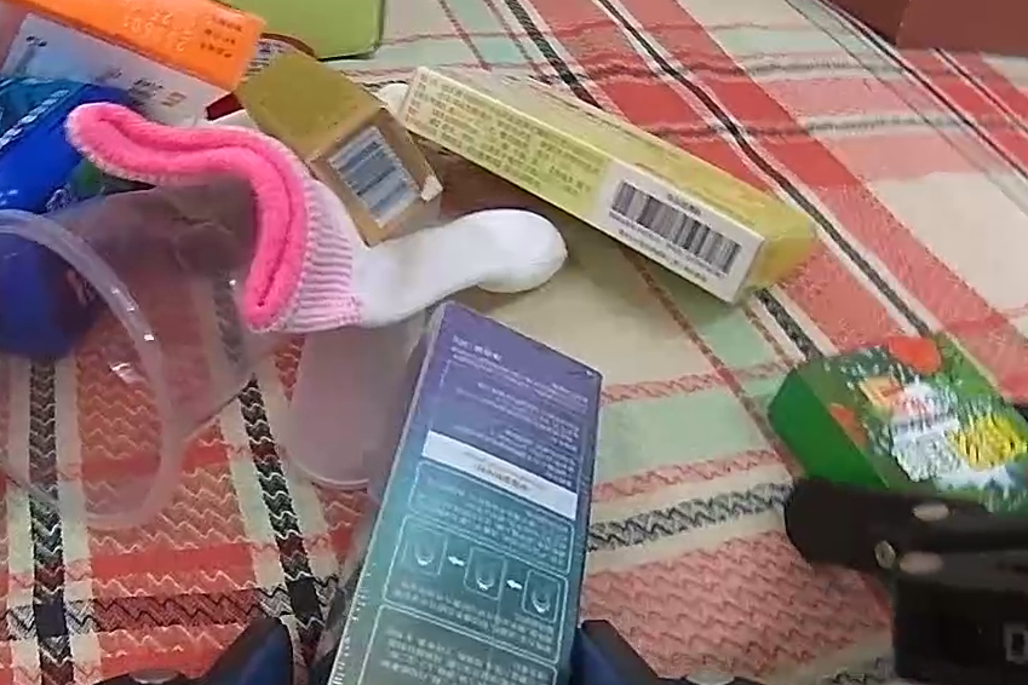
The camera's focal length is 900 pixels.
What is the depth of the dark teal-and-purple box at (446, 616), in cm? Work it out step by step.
True span ≈ 3.6 cm
Endpoints: (352, 591), (572, 650)
Apparent span = sqrt((572 - 352)^2 + (650 - 591)^2) = 228 px
Distance = focal length * true span / apparent span = 900 * 3.6 / 228 = 14.2 cm
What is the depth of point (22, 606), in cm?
16.3
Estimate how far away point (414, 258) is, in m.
0.222
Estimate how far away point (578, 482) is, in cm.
16.3
